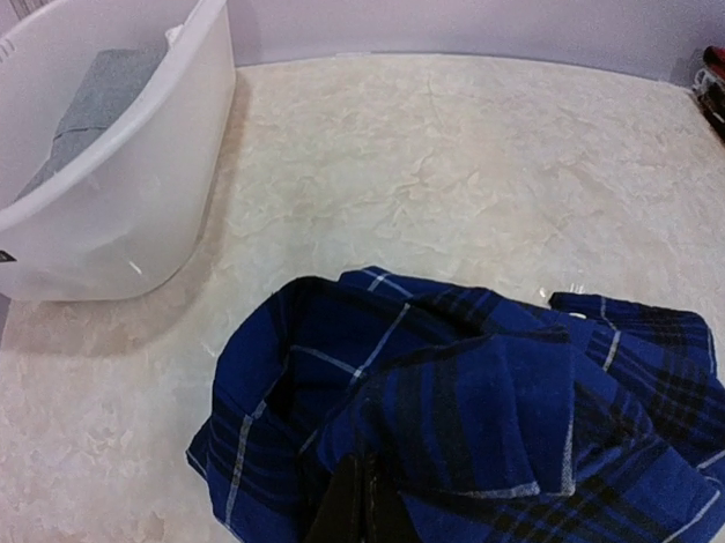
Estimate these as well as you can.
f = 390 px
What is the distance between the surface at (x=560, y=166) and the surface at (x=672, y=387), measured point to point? 22.9cm
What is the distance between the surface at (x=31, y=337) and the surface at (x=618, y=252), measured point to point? 51.0cm
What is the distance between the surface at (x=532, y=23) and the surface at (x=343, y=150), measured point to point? 32.8cm
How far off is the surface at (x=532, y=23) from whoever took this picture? 41.1cm
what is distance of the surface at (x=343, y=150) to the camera 34.1cm
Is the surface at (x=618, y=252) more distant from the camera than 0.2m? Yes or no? Yes
